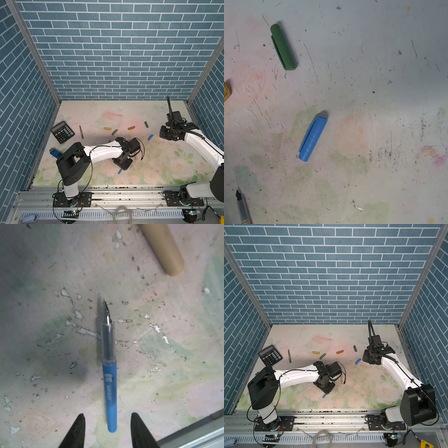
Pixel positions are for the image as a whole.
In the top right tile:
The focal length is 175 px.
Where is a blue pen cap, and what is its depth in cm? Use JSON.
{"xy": [313, 139], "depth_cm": 21.8}
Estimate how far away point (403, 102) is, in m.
0.202
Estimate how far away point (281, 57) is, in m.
0.230
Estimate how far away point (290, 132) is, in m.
0.237
